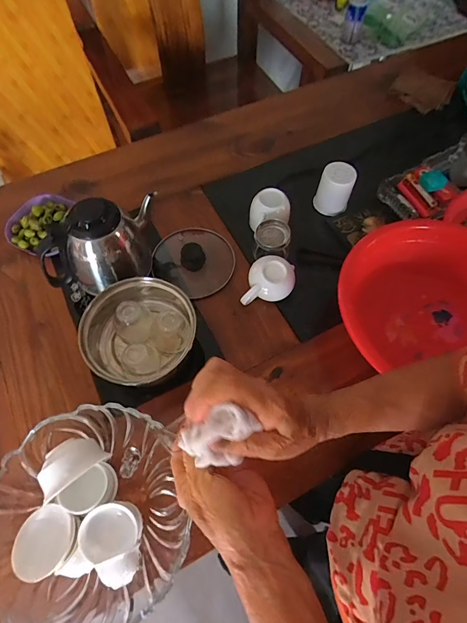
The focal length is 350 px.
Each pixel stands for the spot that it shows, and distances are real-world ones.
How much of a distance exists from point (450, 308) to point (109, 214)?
576mm

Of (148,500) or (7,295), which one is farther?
(7,295)

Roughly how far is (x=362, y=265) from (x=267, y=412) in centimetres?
36.5

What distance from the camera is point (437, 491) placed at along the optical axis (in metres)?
0.275

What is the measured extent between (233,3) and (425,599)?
1.660 meters

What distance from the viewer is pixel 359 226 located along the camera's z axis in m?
0.686

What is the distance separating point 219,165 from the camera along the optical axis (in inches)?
30.57

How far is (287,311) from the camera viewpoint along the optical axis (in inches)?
23.42

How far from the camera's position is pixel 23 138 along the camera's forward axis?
1411 mm

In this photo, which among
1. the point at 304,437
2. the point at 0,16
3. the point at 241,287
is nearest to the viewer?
the point at 304,437

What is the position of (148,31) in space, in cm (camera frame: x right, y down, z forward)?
(-29.9, -98.6, 123.0)

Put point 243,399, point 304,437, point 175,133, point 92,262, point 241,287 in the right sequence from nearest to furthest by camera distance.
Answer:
point 243,399
point 304,437
point 92,262
point 241,287
point 175,133

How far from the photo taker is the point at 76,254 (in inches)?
21.43

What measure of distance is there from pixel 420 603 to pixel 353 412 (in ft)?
0.454

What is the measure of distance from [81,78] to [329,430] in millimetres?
1572

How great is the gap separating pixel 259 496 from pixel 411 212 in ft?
2.013

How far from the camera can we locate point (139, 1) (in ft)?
3.826

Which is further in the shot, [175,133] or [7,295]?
[175,133]

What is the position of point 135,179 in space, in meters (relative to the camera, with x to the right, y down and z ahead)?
(-0.205, -0.276, 0.730)

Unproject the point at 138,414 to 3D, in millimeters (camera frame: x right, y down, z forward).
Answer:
(-118, 127, 432)

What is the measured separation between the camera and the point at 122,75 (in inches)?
39.61

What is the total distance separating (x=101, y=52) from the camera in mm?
991

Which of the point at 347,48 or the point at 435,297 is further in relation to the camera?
the point at 347,48
